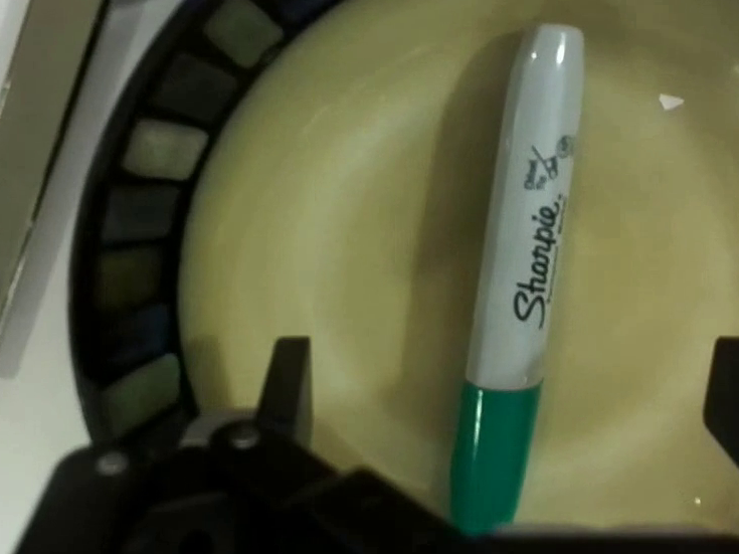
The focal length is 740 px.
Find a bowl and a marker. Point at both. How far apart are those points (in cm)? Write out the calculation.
Bowl: at (313, 198), depth ≈ 17.6 cm
Marker: at (520, 279), depth ≈ 17.2 cm
Difference across the image ≈ 5.2 cm
Depth difference = 17.6 − 17.2 = 0.4 cm
Total distance = √(difference across the image² + depth difference²) = √(5.2² + 0.4²) = 5.2 cm
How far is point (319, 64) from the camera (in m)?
0.16
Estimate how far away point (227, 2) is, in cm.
13.0
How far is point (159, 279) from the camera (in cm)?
15.3
